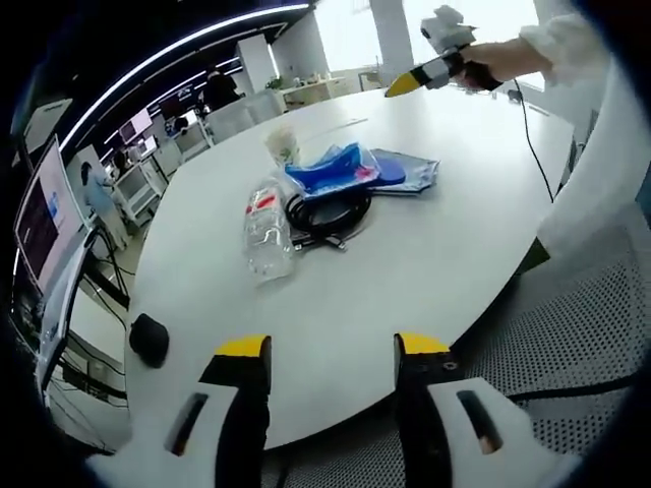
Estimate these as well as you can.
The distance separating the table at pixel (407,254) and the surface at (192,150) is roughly 109.6 in.
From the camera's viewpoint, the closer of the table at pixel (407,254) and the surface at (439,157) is the table at pixel (407,254).
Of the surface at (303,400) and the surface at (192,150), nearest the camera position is the surface at (303,400).
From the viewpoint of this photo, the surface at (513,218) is 8.6 in away.
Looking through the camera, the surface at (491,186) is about 10.6 in away.
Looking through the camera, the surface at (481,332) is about 5.8 in away.
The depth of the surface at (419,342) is 3.5 in.
